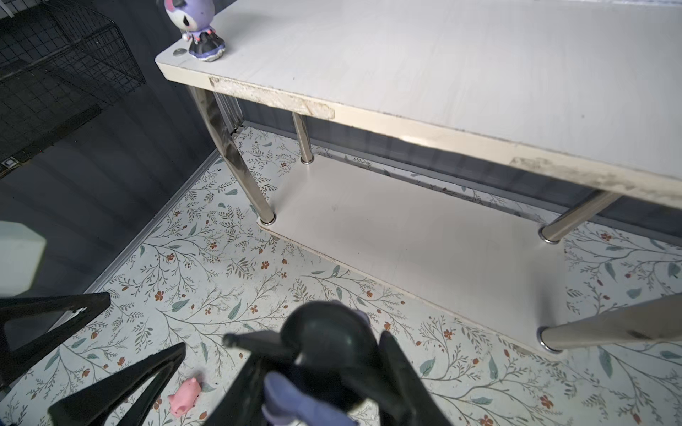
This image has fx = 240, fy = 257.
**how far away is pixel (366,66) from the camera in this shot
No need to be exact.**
19 centimeters.

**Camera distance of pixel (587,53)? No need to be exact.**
17 centimeters.

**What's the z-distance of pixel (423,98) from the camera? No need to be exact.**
16 centimeters.

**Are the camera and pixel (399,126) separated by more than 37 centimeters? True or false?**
False.

